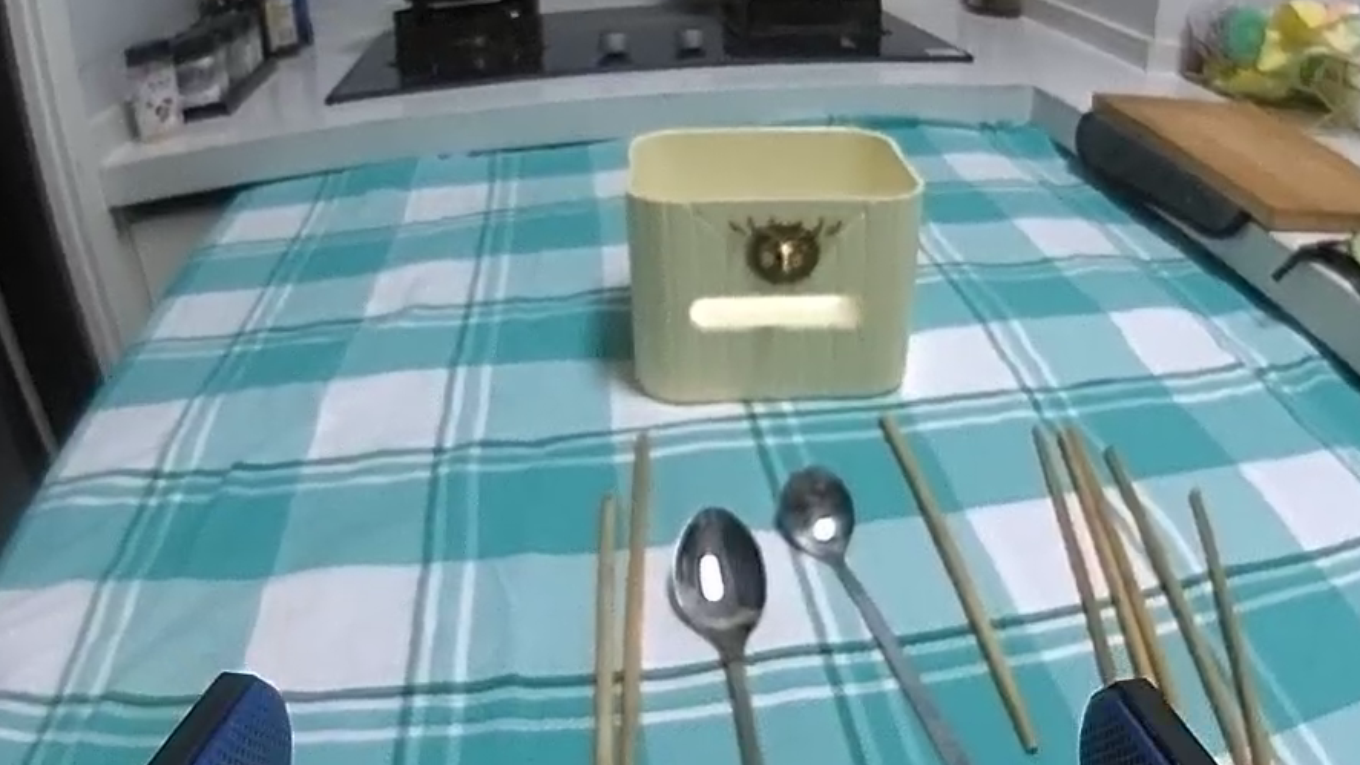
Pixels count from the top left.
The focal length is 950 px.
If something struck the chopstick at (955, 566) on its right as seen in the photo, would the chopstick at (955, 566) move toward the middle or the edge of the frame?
The middle.
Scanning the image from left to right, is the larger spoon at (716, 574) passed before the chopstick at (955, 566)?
Yes.
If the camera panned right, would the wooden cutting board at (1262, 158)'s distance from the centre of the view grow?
No.
